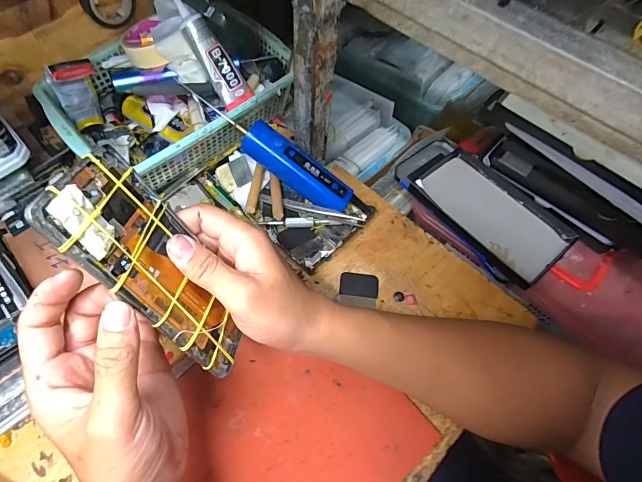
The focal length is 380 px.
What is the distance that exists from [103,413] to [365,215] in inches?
12.50

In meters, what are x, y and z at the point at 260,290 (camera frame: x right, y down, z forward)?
(-0.041, 0.033, 0.245)

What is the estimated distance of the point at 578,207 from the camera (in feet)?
1.429

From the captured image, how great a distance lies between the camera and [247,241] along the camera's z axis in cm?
26.4

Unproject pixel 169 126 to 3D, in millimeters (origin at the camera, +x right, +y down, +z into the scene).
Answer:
(-181, -136, 435)

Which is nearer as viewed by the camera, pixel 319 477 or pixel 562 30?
pixel 562 30

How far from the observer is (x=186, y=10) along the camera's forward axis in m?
0.394

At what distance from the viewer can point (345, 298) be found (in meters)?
0.392

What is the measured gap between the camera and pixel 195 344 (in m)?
0.247

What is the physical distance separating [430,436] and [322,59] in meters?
0.347

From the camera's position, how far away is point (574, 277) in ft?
1.450

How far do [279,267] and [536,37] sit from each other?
21.4 cm

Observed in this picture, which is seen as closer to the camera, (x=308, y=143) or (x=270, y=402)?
(x=270, y=402)

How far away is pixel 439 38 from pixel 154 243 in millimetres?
248

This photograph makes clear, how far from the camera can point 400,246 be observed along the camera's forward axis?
425mm

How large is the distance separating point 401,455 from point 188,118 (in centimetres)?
42.0

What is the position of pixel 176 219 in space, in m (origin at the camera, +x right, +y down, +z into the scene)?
(-0.105, -0.015, 0.264)

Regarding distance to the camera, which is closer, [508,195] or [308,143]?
[308,143]

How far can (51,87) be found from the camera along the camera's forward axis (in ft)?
1.344

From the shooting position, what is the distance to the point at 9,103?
41.4cm

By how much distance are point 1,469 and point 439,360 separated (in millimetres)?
378

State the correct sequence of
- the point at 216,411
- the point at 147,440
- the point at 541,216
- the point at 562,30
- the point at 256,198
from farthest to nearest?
the point at 541,216, the point at 256,198, the point at 216,411, the point at 562,30, the point at 147,440

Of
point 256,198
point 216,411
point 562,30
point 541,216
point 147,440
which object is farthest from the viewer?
point 541,216
